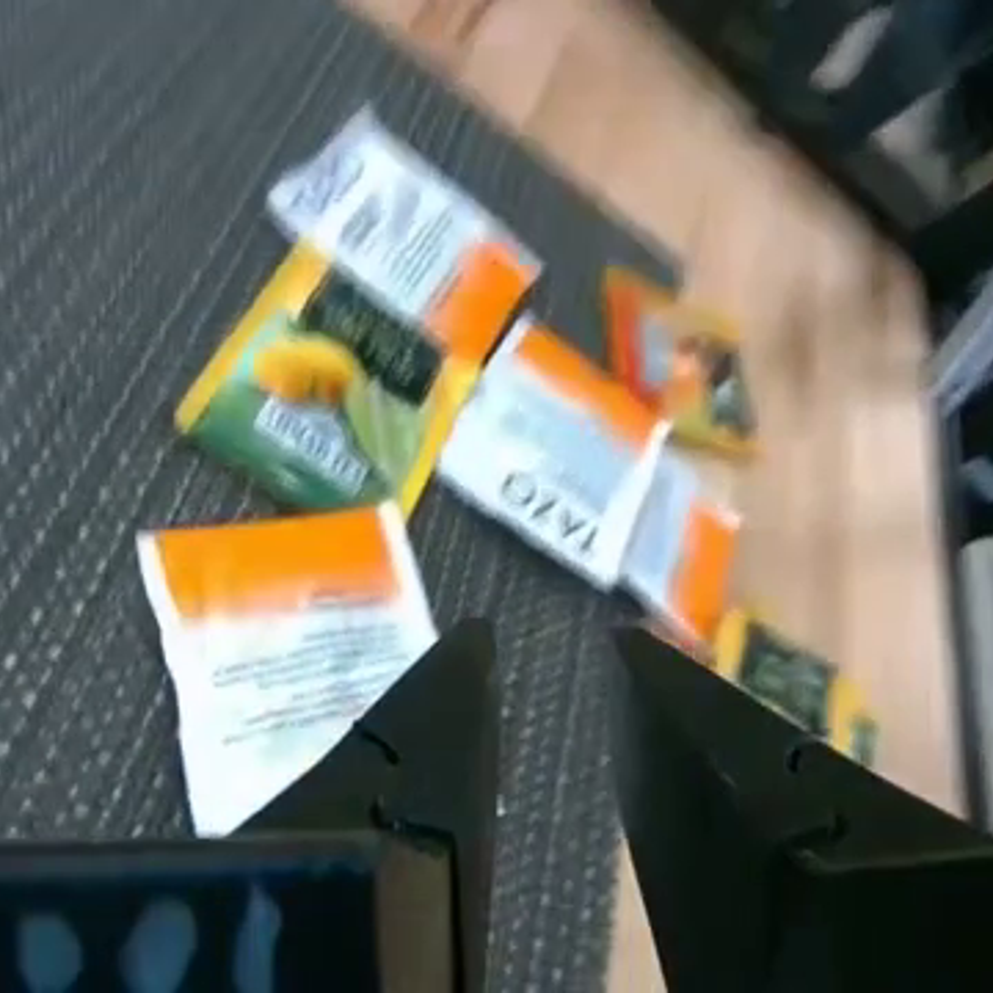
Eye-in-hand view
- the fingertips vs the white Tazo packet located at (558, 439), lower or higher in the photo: lower
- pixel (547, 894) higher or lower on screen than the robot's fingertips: lower
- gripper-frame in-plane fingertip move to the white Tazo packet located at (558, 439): 1.4 cm right, 2.3 cm down
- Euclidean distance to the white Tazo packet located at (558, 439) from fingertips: 18.3 cm
